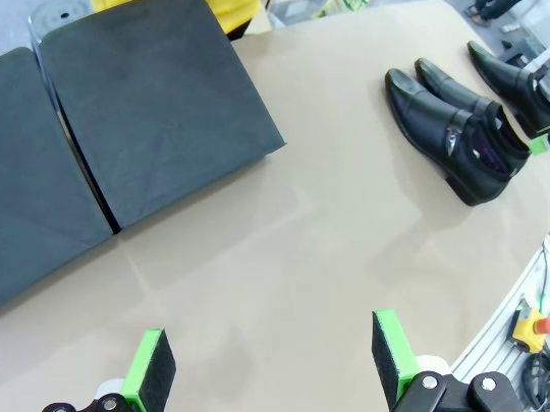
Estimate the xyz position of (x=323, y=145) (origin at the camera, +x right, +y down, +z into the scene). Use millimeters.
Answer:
(70, -87, 527)

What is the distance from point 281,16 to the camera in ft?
5.849

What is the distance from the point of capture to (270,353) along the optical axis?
409mm

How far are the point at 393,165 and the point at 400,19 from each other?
1.263 feet

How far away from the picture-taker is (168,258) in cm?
41.5

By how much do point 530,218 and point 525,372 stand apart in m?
0.356

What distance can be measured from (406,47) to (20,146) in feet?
2.255

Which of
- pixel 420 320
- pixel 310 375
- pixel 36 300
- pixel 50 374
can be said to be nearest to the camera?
pixel 50 374

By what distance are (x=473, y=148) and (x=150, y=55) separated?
473 mm

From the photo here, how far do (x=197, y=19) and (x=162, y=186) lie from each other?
0.215 metres

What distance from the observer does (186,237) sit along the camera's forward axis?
43.0 cm

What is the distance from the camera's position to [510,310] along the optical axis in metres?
0.689

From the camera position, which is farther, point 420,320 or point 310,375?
point 420,320

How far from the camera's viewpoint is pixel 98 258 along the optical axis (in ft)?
1.286

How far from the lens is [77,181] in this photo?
34.0 centimetres

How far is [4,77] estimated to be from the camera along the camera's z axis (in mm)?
315

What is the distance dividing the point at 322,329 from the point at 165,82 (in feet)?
1.133

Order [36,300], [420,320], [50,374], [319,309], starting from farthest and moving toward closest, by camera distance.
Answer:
1. [420,320]
2. [319,309]
3. [36,300]
4. [50,374]

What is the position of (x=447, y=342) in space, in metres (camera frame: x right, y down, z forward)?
(0.254, 0.196, 0.476)

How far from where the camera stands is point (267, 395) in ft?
1.281

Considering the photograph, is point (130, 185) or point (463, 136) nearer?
point (130, 185)

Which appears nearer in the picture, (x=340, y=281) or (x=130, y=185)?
(x=130, y=185)

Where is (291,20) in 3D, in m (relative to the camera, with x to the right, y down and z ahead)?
(0.097, -1.021, 1.867)
